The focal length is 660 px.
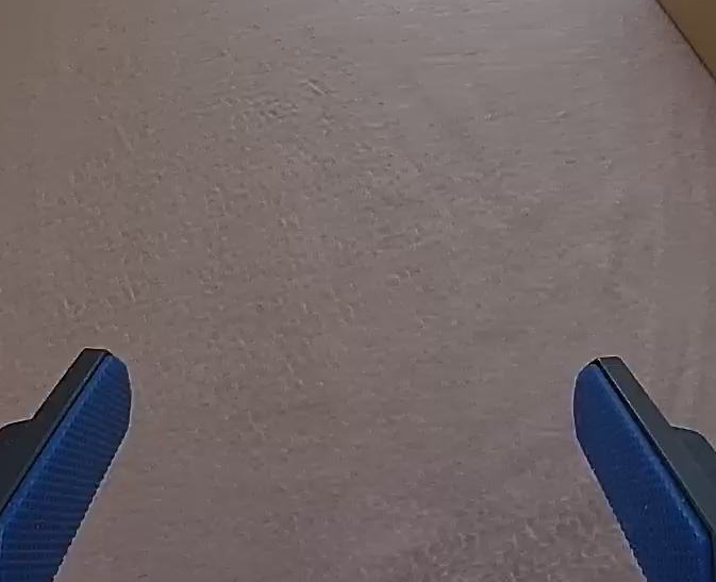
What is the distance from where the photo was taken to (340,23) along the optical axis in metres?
0.305

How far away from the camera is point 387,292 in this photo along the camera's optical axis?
9.98 inches

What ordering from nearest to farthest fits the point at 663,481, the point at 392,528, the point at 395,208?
the point at 663,481 → the point at 392,528 → the point at 395,208

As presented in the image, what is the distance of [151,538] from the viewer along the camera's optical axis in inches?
8.07

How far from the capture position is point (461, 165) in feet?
0.924

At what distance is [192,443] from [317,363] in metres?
0.054

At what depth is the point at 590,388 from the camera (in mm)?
106

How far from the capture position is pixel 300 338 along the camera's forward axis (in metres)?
0.241

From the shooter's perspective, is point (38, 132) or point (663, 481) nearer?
point (663, 481)

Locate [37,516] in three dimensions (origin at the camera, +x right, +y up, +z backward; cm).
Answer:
(-4.2, -3.2, -7.7)

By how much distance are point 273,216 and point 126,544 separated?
0.138m

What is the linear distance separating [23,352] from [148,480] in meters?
0.066

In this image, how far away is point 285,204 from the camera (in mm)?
262

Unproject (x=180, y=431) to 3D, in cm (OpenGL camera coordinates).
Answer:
(-6.1, -5.1, -22.1)

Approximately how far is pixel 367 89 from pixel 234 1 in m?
0.086

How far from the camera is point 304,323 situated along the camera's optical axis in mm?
244

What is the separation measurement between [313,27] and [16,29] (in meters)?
0.153

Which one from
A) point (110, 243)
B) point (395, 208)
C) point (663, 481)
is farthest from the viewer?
point (395, 208)

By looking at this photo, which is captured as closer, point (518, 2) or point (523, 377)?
point (523, 377)

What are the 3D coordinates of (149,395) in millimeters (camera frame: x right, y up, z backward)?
(-73, -39, -224)

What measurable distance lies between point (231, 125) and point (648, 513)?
23.6cm

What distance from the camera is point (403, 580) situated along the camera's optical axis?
0.693ft

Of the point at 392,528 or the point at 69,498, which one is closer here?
the point at 69,498
